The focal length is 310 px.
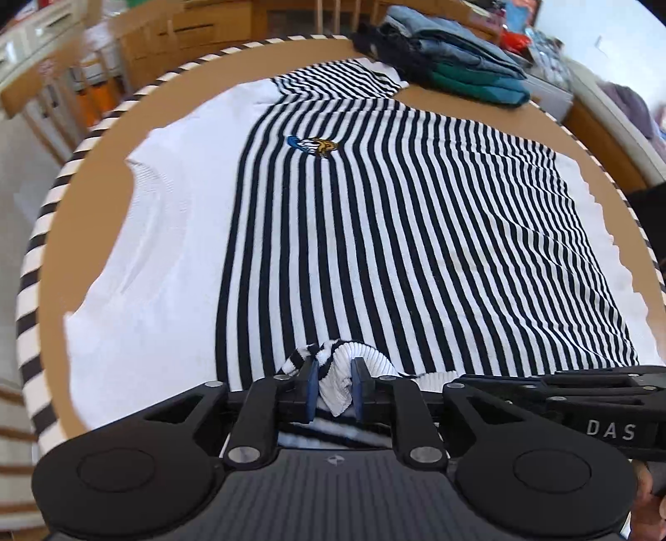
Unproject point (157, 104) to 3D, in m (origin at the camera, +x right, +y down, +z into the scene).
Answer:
(-0.237, -0.243, 0.307)

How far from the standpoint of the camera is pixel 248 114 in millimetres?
294

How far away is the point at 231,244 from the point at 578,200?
0.42 meters

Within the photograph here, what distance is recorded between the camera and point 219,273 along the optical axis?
0.676 ft

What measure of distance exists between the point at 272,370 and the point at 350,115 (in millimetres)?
281

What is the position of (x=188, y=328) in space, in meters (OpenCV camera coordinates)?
(-0.096, 0.026, 0.185)

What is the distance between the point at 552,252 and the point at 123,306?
37.7 cm

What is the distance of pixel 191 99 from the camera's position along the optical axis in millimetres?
313

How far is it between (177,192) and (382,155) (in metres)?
0.19

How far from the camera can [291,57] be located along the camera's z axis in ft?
1.30

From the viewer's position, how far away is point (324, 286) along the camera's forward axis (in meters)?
0.21

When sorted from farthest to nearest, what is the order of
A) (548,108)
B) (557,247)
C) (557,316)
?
(548,108) > (557,247) > (557,316)

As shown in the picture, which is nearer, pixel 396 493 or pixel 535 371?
pixel 396 493

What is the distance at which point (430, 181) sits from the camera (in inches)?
10.63

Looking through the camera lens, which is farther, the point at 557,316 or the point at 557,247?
the point at 557,247

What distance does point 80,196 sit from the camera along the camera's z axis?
0.23 metres

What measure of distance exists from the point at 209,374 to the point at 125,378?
6.2cm

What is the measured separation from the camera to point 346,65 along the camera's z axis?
38.4 centimetres

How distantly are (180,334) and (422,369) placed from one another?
157mm

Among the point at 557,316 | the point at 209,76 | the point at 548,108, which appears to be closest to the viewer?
the point at 557,316

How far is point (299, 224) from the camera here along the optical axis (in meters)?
0.23

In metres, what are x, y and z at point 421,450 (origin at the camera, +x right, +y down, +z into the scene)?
(0.019, 0.036, 0.061)

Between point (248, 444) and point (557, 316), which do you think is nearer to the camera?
point (248, 444)
